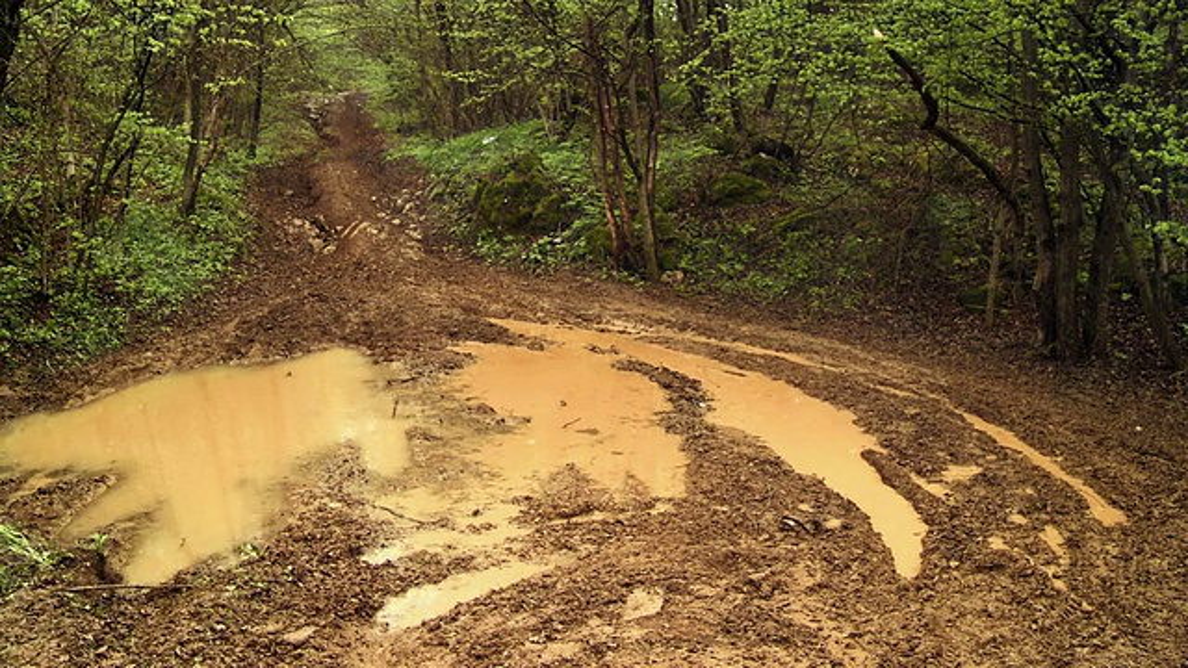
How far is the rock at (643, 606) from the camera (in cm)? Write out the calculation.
Edges: (621, 611), (664, 601)
Physical size ≈ 31.2 cm
Apparent size = √((664 - 621)² + (611 - 601)²) = 44 px
Focal length ≈ 790 px
Depth = focal length · physical size / apparent size = 790 · 31.2 / 44 = 560.2 cm
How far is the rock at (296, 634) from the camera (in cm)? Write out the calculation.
Edges: (279, 640), (318, 627)
Physical size ≈ 27.8 cm
Apparent size = √((318 - 279)² + (640 - 627)²) = 41 px
Depth = focal length · physical size / apparent size = 790 · 27.8 / 41 = 535.7 cm
